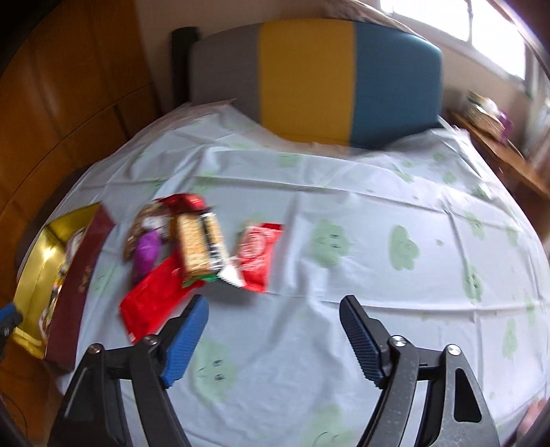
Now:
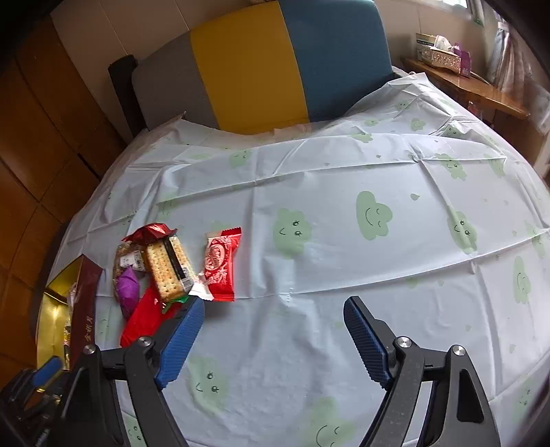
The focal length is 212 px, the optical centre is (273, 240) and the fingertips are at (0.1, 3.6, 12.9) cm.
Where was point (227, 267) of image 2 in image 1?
[265, 258]
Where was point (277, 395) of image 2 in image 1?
[285, 395]
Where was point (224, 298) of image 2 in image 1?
[255, 288]
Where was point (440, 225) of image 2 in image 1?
[455, 273]
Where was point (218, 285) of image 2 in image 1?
[251, 273]
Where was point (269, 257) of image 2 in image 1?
[305, 260]
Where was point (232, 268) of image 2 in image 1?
[269, 260]
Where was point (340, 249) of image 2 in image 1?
[371, 270]
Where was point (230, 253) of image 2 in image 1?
[271, 246]
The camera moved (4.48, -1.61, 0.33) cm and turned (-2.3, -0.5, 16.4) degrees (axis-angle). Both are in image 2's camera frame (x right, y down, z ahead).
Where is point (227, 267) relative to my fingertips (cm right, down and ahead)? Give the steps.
Match in image 1: (265, 258)
Lens distortion: small
With the camera's turn undone = (265, 258) rotated by (2.3, 0.5, -16.4) degrees = (271, 251)
Shift in x = 271 - 227 = 44 px
Pixels from centre = 271 - 273 = -2 px
Depth = (focal length × move right - pixels from centre × move ahead) / shift = (212 × 4.48 - (-2) × 0.33) / 44 = (949.76 - (-0.66)) / 44 = 950.42 / 44 = 21.6 cm
Right of the camera = (x - centre x) × depth / focal length = (227 - 273) × 21.6 / 212 = -4.7 cm
Down from the camera = (y - centre y) × depth / focal length = (267 - 240) × 21.6 / 212 = 2.8 cm
Offset = (right, down, depth) - fingertips = (-4.7, 2.8, 21.6) - (0.1, 3.6, 12.9) = (-4.8, -0.8, 8.7) cm
Is that point where the fingertips would close? no
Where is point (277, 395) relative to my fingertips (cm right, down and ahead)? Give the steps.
Match in image 1: (285, 395)
Lens distortion: too large to triangulate
Depth ≈ 14.8 cm
Right of the camera ≈ 0.4 cm
Down from the camera ≈ 13.5 cm
Offset = (right, down, depth) - fingertips = (0.4, 13.5, 14.8) - (0.1, 3.6, 12.9) = (0.3, 9.9, 1.9) cm
Is that point where the fingertips would close? no
